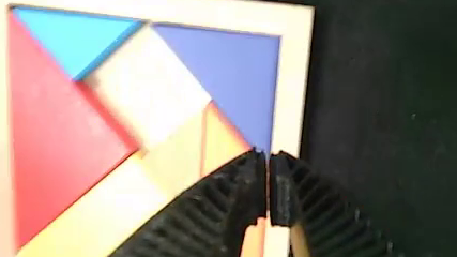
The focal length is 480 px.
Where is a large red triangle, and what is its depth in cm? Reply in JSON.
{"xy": [70, 142], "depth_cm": 18.8}
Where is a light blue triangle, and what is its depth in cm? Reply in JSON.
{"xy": [79, 39], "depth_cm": 18.0}
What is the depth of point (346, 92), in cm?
18.3
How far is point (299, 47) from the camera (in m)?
0.174
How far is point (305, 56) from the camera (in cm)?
17.4
